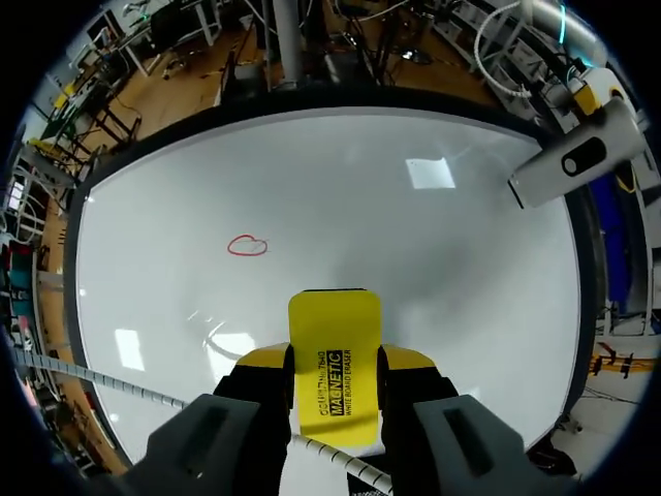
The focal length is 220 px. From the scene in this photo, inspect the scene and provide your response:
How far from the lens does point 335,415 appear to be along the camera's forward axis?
0.086 meters

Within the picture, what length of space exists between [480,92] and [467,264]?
2.173 metres

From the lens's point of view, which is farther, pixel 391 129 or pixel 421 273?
pixel 391 129

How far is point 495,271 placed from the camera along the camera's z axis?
7.51 inches

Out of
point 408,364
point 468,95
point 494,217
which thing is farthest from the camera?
point 468,95

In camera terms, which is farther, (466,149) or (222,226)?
(466,149)

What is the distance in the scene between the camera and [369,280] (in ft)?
0.607

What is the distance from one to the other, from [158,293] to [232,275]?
100 mm

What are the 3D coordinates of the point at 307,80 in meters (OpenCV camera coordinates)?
(-0.135, -0.817, 0.788)

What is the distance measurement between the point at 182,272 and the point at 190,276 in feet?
0.040

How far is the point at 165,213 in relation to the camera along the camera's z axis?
188 mm

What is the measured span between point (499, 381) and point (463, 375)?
68 millimetres

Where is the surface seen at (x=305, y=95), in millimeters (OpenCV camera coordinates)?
(-39, -199, 222)

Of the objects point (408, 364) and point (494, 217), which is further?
point (494, 217)

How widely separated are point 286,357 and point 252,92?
3.604 ft

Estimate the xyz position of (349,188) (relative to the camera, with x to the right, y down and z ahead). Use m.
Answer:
(0.013, -0.060, 0.198)

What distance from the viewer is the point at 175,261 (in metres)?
0.180

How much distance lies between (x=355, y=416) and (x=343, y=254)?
0.426 ft

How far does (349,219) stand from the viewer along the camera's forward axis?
193 millimetres

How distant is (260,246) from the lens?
0.611 ft

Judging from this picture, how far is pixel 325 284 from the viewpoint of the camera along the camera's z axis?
183mm

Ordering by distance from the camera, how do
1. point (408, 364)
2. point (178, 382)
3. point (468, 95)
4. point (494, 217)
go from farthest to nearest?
point (468, 95)
point (494, 217)
point (178, 382)
point (408, 364)

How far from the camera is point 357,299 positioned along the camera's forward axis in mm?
100
